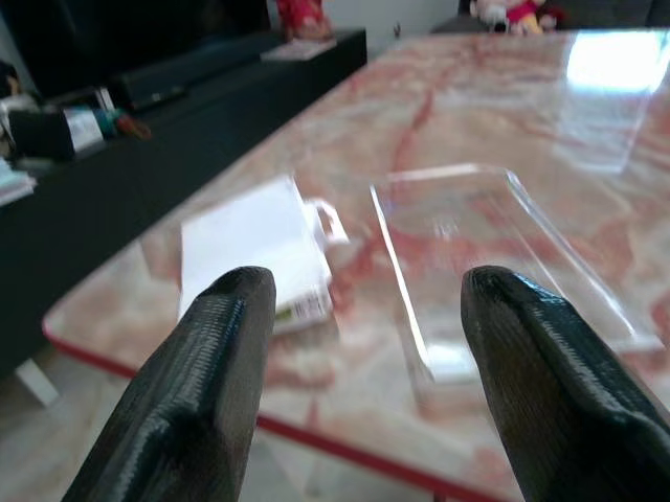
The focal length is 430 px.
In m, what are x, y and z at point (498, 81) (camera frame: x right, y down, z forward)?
(0.213, -0.220, 0.560)

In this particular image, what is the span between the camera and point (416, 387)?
0.621ft

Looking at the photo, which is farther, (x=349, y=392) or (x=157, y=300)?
(x=157, y=300)

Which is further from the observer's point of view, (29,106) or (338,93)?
(29,106)

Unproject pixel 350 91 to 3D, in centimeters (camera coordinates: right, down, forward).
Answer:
(1.7, -21.5, 58.5)

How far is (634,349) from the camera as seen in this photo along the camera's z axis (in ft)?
0.639

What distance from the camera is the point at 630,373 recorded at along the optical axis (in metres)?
0.061

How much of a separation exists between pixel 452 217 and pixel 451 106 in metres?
0.248

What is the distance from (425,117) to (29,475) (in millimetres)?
1081

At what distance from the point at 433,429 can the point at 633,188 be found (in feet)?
0.836

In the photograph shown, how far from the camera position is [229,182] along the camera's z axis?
0.390m

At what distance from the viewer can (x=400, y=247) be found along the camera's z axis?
0.278 m

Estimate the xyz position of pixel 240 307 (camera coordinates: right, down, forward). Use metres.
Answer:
(-0.017, 0.011, 0.074)

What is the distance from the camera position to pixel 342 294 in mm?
245

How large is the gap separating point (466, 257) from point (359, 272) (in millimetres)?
67

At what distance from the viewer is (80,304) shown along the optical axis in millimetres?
264

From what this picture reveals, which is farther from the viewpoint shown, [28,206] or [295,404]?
[28,206]

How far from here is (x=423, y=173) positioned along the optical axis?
363mm

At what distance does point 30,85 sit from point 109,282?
40.92 inches

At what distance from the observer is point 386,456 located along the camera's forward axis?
0.167m

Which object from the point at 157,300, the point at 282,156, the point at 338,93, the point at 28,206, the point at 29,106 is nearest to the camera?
the point at 157,300

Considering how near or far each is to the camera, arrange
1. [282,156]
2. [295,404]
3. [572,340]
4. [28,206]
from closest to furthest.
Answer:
[572,340], [295,404], [282,156], [28,206]

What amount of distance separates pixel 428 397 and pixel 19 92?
4.272 ft
